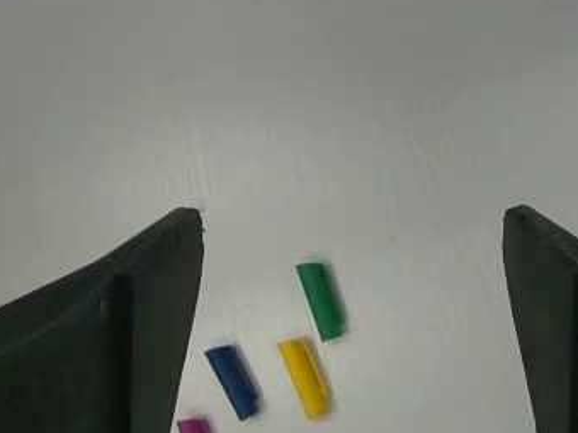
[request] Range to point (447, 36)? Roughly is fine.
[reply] 33 cm
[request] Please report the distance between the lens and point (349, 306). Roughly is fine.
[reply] 35 cm
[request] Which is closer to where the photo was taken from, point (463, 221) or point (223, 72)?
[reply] point (463, 221)
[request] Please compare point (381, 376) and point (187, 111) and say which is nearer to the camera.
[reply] point (381, 376)
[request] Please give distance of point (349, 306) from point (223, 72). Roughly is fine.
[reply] 15 cm
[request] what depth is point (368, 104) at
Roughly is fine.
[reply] 35 cm
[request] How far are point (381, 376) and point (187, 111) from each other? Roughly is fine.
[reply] 19 cm
